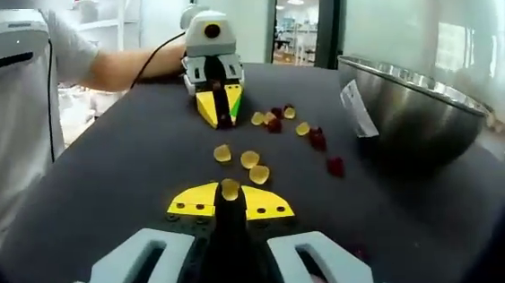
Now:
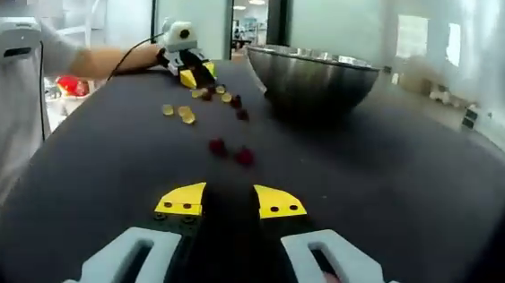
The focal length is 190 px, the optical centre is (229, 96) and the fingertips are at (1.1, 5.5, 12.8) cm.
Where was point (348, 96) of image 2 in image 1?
[455, 144]
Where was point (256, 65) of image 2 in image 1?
[361, 87]
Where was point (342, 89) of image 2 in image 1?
[453, 136]
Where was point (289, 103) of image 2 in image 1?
[389, 141]
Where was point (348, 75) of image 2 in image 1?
[463, 120]
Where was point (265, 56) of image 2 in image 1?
[373, 78]
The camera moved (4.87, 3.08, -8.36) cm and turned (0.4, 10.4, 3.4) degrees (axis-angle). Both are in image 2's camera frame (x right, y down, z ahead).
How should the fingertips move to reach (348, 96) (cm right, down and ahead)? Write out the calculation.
In image 1: (455, 144)
Lens distortion: too large to triangulate
Depth ≈ 18.1 cm
Right of the camera ≈ 13.2 cm
Down from the camera ≈ 0.0 cm
From the fingertips = (right, down, depth) - fingertips = (13.2, 0.0, 18.1) - (1.1, 5.5, 12.8) = (12.1, -5.5, 5.3) cm
Between the fingers? no
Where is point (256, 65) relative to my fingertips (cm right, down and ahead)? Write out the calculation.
In image 1: (361, 87)
Lens distortion: too large to triangulate
Depth ≈ 23.7 cm
Right of the camera = (x - centre x) · depth / focal length = (256 - 229) · 23.7 / 190 = 3.4 cm
Down from the camera = (y - centre y) · depth / focal length = (65 - 96) · 23.7 / 190 = -3.9 cm
From the fingertips = (right, down, depth) - fingertips = (3.4, -3.9, 23.7) - (1.1, 5.5, 12.8) = (2.3, -9.4, 10.9) cm
Between the fingers? no
